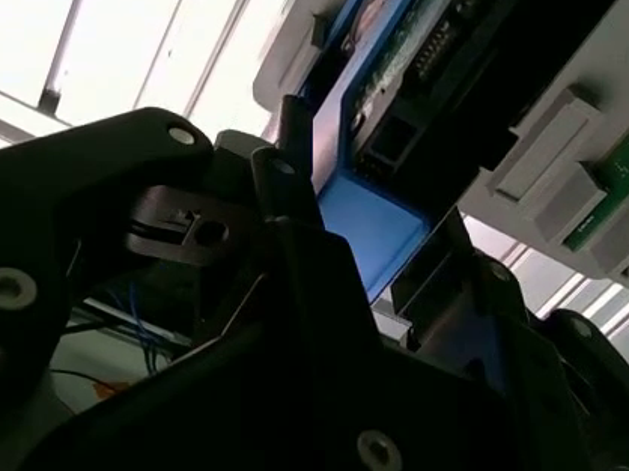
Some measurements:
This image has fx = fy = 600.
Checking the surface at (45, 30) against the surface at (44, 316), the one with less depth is the surface at (44, 316).
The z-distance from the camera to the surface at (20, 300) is 2.6 inches.
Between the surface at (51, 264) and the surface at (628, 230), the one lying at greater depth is the surface at (628, 230).
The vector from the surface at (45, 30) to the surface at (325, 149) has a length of 7.3 inches.
